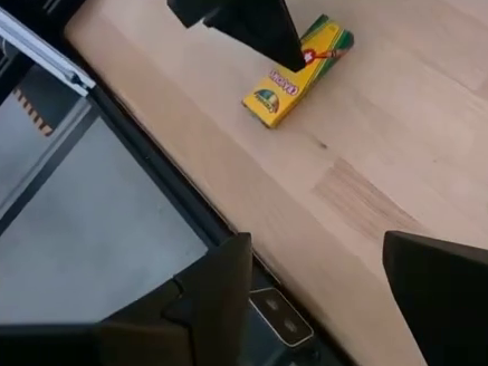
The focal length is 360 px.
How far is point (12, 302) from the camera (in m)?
1.526
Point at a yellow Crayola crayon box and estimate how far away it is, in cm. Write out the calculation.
Location: (283, 87)
Endpoints: (256, 115), (340, 27)
Apparent size = sqrt((340 - 256)^2 + (115 - 27)^2) = 122 px
Actual size: about 9.7 cm
Distance from the camera = focal length * actual size / apparent size = 360 * 9.7 / 122 = 28.6 cm
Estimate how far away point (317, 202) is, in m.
0.274
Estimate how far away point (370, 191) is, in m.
0.262
